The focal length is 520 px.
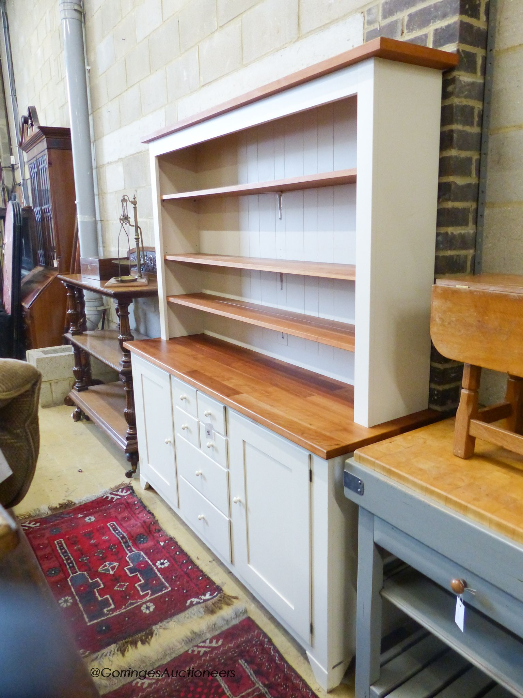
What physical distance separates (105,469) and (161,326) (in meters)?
0.98

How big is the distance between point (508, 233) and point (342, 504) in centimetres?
92

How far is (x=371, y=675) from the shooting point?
1438 millimetres

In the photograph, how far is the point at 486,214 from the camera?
5.17ft

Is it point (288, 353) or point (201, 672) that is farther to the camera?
point (288, 353)

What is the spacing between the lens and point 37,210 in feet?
17.5

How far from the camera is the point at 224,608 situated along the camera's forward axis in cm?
190

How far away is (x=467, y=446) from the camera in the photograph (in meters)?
1.31

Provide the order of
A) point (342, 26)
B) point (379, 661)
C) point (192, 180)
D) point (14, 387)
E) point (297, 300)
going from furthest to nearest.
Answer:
point (192, 180) → point (297, 300) → point (342, 26) → point (379, 661) → point (14, 387)

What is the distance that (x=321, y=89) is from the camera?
150 cm

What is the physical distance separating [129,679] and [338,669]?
66 cm

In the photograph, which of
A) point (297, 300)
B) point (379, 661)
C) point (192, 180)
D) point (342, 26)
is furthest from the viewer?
point (192, 180)

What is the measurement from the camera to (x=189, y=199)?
270cm

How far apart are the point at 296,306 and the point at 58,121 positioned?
14.7ft

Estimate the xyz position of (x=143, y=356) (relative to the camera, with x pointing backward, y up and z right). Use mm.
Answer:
(-2496, -37, -563)

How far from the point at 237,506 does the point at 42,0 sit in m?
5.62

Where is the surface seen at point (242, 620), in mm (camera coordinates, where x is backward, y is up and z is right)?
(-1864, -969, -66)

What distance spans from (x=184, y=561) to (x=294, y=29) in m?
2.21

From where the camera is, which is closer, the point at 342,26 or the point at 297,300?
the point at 342,26

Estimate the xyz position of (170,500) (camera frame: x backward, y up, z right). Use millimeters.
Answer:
(-2488, -720, -436)

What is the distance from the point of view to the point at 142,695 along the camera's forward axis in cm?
158

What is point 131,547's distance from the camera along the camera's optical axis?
229 cm

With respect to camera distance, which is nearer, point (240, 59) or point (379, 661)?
point (379, 661)
